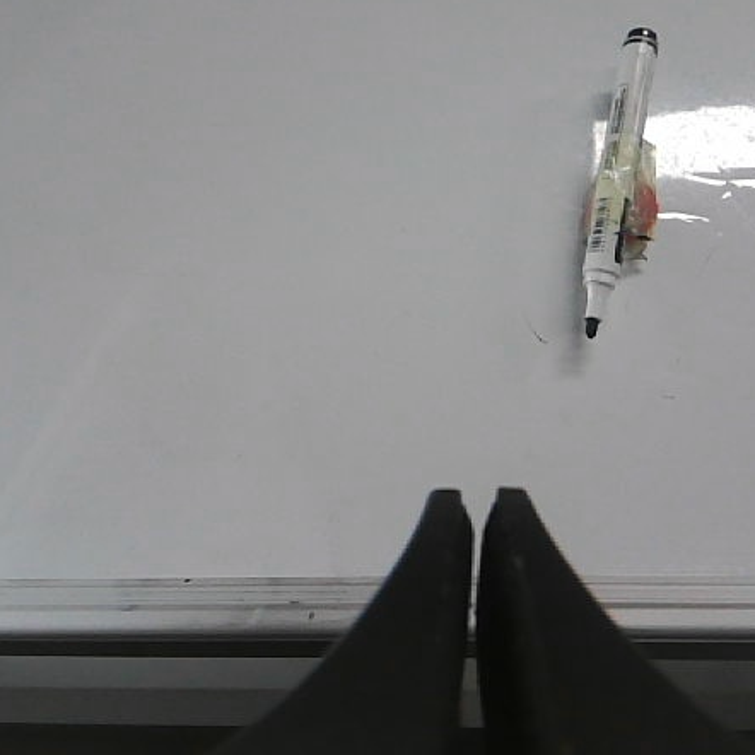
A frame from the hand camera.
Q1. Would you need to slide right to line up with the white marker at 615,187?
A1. Yep

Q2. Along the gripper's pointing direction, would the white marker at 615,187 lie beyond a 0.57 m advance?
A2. Nope

